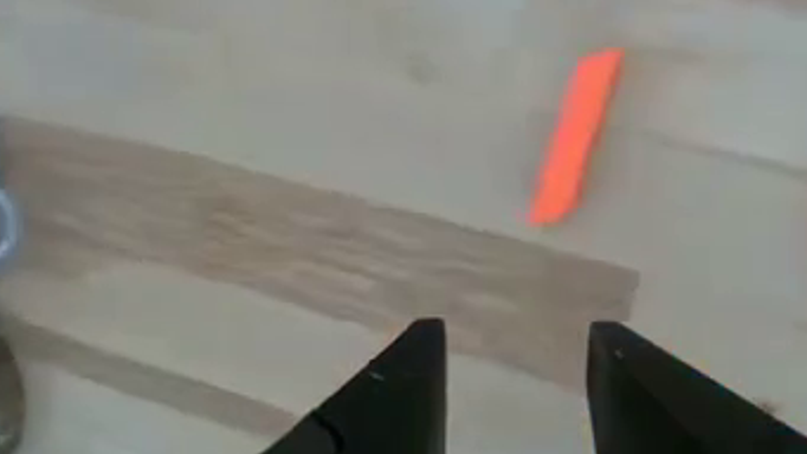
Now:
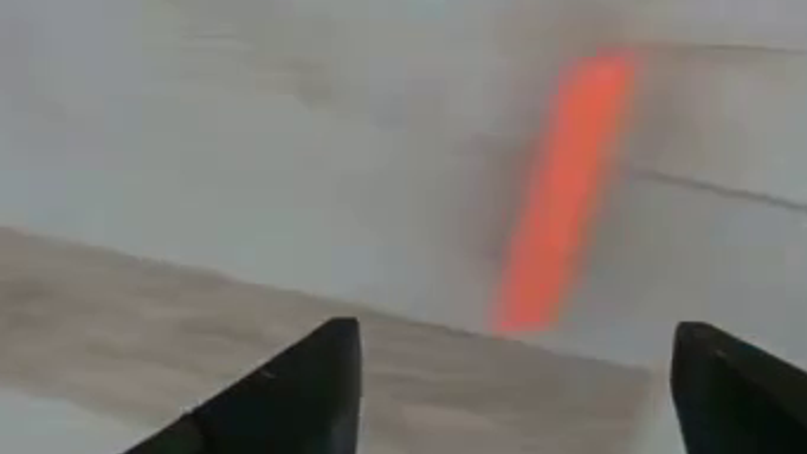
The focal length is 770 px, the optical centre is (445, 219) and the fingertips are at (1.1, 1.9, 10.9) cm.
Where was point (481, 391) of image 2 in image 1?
[516, 281]
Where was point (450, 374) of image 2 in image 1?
[495, 269]
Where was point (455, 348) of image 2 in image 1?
[499, 250]
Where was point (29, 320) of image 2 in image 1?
[222, 226]
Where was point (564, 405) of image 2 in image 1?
[574, 293]
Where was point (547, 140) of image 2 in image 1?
[565, 107]
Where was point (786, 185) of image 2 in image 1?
[719, 140]
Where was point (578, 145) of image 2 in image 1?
[586, 110]
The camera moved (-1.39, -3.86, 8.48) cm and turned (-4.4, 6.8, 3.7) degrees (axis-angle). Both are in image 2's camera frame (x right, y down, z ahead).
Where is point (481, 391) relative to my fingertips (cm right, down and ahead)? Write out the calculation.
Same point in image 1: (516, 281)
Lens distortion: small
Corrected for the turn = (516, 281) rotated by (4.4, -6.8, -3.7) degrees = (426, 220)
Parallax in y = 220 - 391 = -171 px
Pixels from centre = 220 - 219 = 1 px
Depth = (focal length × move down - pixels from centre × move ahead) / parallax = (770 × (-3.86) - 1 × 8.48) / (-171) = (-2972.2 - 8.48) / (-171) = -2980.68 / (-171) = 17.4 cm
Right of the camera = (x - centre x) × depth / focal length = (481 - 445) × 17.4 / 770 = 0.8 cm
Down from the camera = (y - centre y) × depth / focal length = (391 - 219) × 17.4 / 770 = 3.9 cm
From the fingertips = (right, down, depth) - fingertips = (0.8, 3.9, 17.4) - (1.1, 1.9, 10.9) = (-0.3, 2.0, 6.5) cm
Would the fingertips close on that exact spot? no
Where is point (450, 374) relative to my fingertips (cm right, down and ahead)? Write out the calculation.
Same point in image 1: (495, 269)
Lens distortion: small
Corrected for the turn = (495, 269) rotated by (4.4, -6.8, -3.7) degrees = (405, 209)
Parallax in y = 209 - 374 = -165 px
Pixels from centre = 209 - 219 = -10 px
Depth = (focal length × move down - pixels from centre × move ahead) / parallax = (770 × (-3.86) - (-10) × 8.48) / (-165) = (-2972.2 - (-84.8)) / (-165) = -2887.4 / (-165) = 17.5 cm
Right of the camera = (x - centre x) × depth / focal length = (450 - 445) × 17.5 / 770 = 0.1 cm
Down from the camera = (y - centre y) × depth / focal length = (374 - 219) × 17.5 / 770 = 3.5 cm
From the fingertips = (right, down, depth) - fingertips = (0.1, 3.5, 17.5) - (1.1, 1.9, 10.9) = (-1.0, 1.6, 6.6) cm
Would the fingertips close on that exact spot? no
